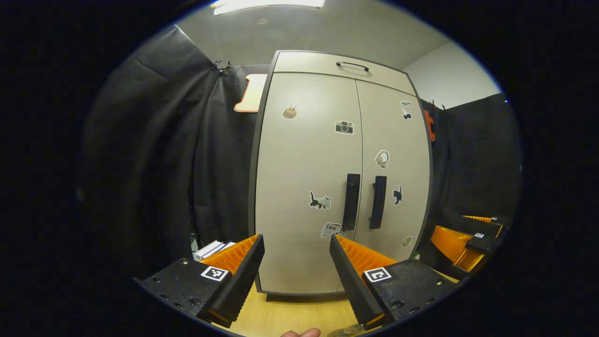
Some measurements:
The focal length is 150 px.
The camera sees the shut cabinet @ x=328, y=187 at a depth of 13 inches.
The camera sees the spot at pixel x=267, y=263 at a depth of 13 inches.
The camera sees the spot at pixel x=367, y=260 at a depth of 3 inches.
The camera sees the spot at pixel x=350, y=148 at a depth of 13 inches.
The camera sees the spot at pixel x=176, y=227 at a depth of 19 inches.
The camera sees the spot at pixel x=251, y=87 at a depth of 26 inches.
